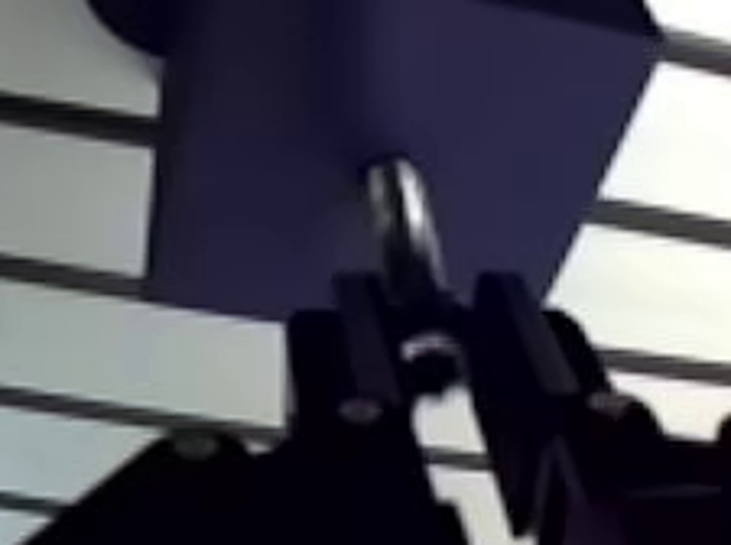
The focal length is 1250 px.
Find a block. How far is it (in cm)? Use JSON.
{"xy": [381, 37], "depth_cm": 19.3}
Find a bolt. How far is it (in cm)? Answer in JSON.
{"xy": [404, 215], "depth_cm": 19.5}
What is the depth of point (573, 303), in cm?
32.1
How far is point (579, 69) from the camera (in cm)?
19.6
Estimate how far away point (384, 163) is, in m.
0.206
